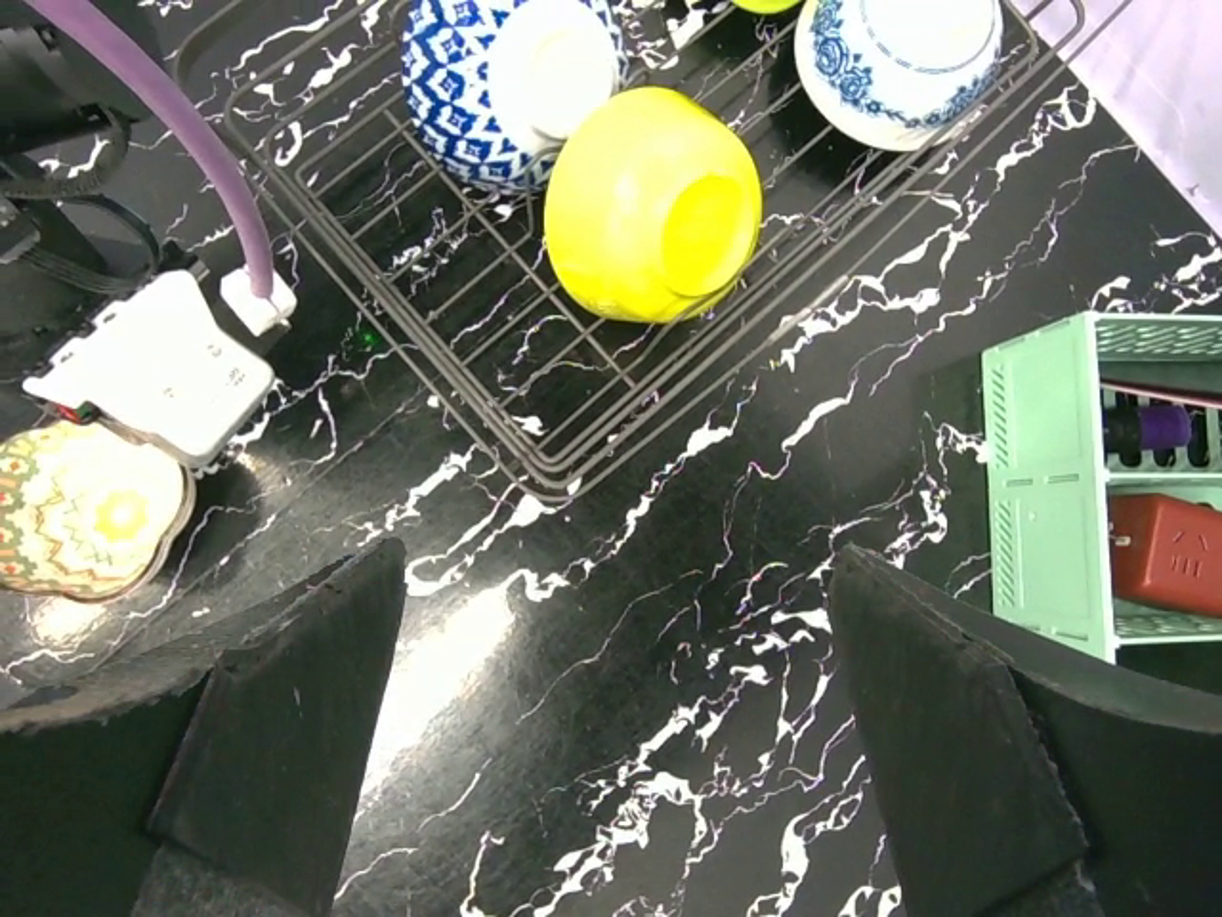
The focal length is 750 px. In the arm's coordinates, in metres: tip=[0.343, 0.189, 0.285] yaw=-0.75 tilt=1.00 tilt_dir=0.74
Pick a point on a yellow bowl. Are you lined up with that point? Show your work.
Yellow bowl: at (655, 199)
Going straight down, the gripper lands at: (557, 561)
Gap right in the picture ≈ 0.038 m
Gap up in the picture ≈ 0.156 m
Picture right, in the arm's axes = (cos(yaw), sin(yaw)) = (cos(-0.75), sin(-0.75)) = (0.732, -0.682)
Picture up, in the arm's axes = (-sin(yaw), cos(yaw)) = (0.682, 0.732)
Move = gap right × picture right + gap up × picture up = 0.038 × (0.732, -0.682) + 0.156 × (0.682, 0.732) = (0.134, 0.088) m
Goal = tip + move = (0.343, 0.189) + (0.134, 0.088) = (0.477, 0.277) m
Distance to move = √(0.134² + 0.088²) = 0.160 m
Lined up (within 0.02 m)? 0.160 ≥ 0.02, so no
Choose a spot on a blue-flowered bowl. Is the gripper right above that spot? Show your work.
Blue-flowered bowl: at (888, 67)
Going straight down, the gripper lands at: (557, 561)
Gap right in the picture ≈ 0.173 m
Gap up in the picture ≈ 0.258 m
Picture right, in the arm's axes = (cos(yaw), sin(yaw)) = (cos(-0.75), sin(-0.75)) = (0.732, -0.682)
Picture up, in the arm's axes = (-sin(yaw), cos(yaw)) = (0.682, 0.732)
Move = gap right × picture right + gap up × picture up = 0.173 × (0.732, -0.682) + 0.258 × (0.682, 0.732) = (0.303, 0.071) m
Goal = tip + move = (0.343, 0.189) + (0.303, 0.071) = (0.646, 0.260) m
Distance to move = √(0.303² + 0.071²) = 0.311 m
Lined up (within 0.02 m)? 0.311 ≥ 0.02, so no
